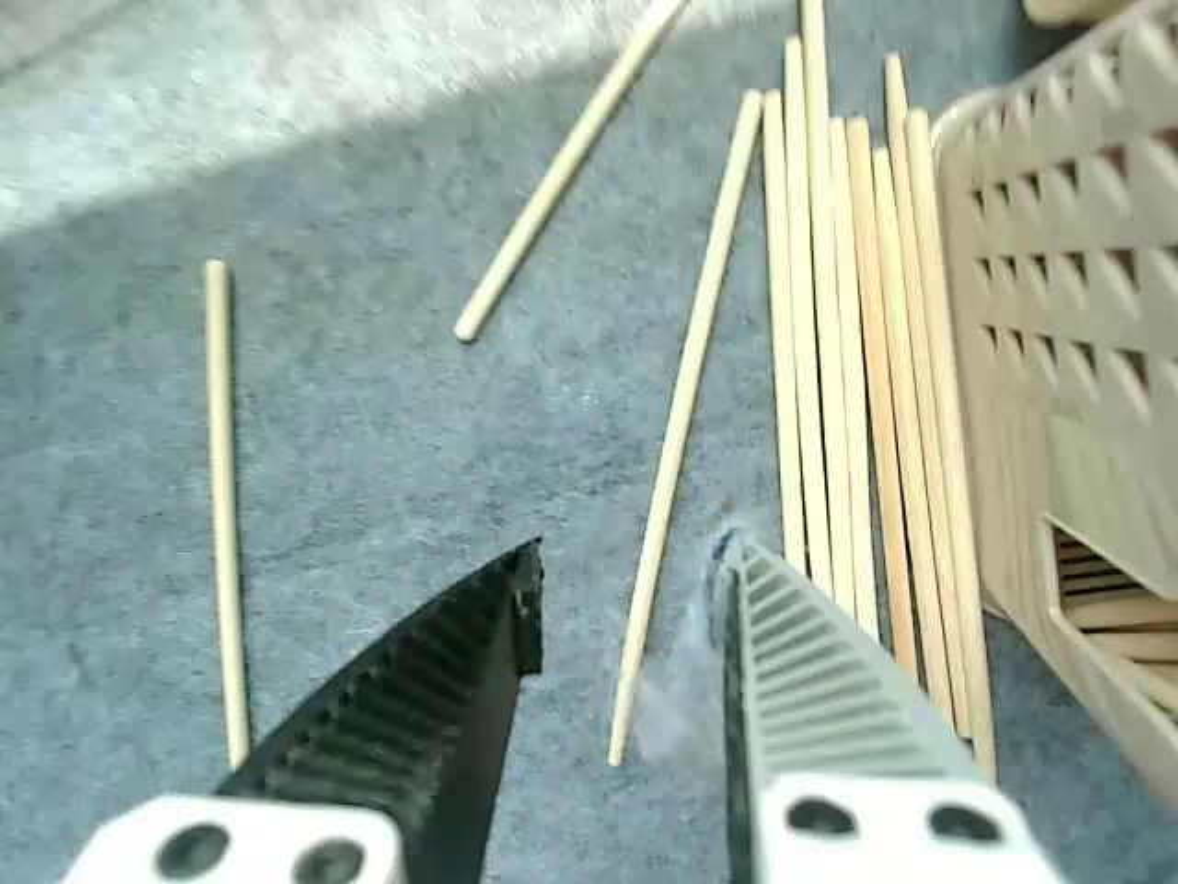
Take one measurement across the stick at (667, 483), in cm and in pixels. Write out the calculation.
True span ≈ 18.5 cm
Edge pixels: (609, 754), (752, 90)
Apparent span = √((752 − 609)² + (754 − 90)²) = 679 px
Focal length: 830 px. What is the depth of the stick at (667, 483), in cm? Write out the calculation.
Depth = focal length × true span / apparent span = 830 × 18.5 / 679 = 22.6 cm
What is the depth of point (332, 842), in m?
0.072
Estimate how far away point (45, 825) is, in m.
0.270
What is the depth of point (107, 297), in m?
0.238
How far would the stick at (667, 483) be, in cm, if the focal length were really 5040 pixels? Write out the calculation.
Depth = focal length × true span / apparent span = 5040 × 18.5 / 679 = 137.3 cm
